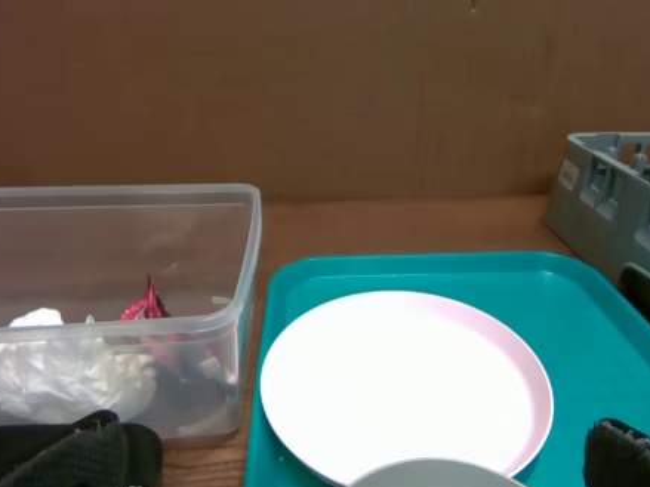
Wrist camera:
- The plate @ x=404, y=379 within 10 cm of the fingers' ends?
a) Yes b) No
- b
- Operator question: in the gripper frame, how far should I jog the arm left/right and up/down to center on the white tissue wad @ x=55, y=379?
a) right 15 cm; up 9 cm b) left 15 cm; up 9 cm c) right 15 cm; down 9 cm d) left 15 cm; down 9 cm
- d
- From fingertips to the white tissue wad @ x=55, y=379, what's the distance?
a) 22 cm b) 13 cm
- a
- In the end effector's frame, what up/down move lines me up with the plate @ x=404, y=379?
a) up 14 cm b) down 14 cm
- b
